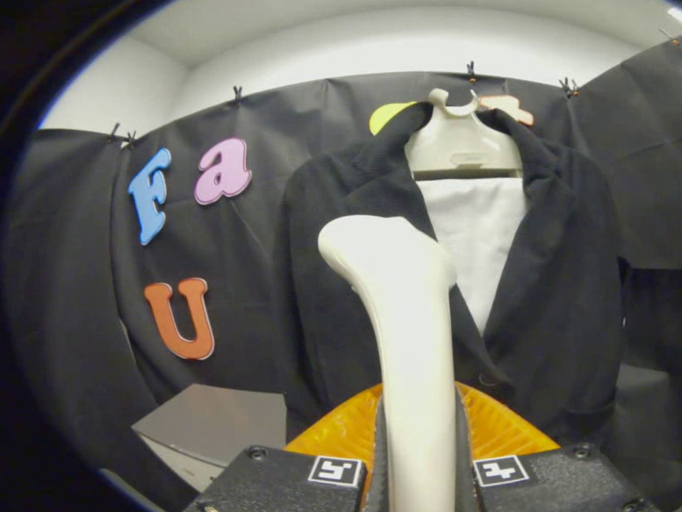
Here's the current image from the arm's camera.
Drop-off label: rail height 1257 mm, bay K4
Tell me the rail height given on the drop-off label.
The rail height on the label is 1257 mm.
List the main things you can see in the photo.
There is a dark jacket on a pale hanger, a white handheld object in a gripper, colourful letters, black cloth held by clips, and a grey box-like object.
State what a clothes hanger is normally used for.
It is normally used for hanging up clothes so they keep their shape and don't crease.
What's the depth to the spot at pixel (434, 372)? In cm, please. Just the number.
10.4
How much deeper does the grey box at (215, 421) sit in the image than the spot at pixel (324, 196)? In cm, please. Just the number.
15.5
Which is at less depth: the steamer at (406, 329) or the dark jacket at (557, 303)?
steamer
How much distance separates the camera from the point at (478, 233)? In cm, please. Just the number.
25.2
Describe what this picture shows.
A gripper holds a smooth white object in front of a dark jacket hung against black cloth decorated with colourful letters.
